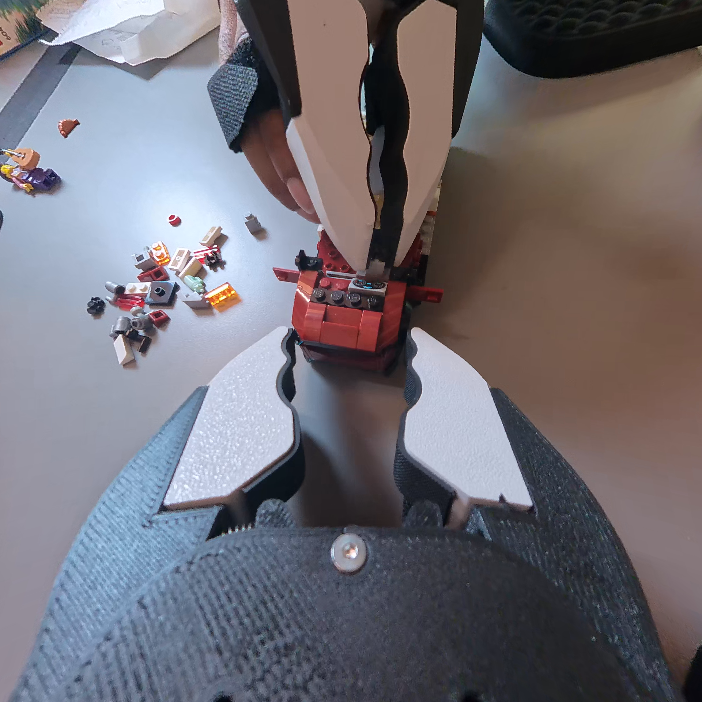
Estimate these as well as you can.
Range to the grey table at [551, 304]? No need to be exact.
6 in

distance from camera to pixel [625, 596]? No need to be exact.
2 in

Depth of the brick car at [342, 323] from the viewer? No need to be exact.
5 in

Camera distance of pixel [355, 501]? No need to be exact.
5 in

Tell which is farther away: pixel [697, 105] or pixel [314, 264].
Pixel [697, 105]

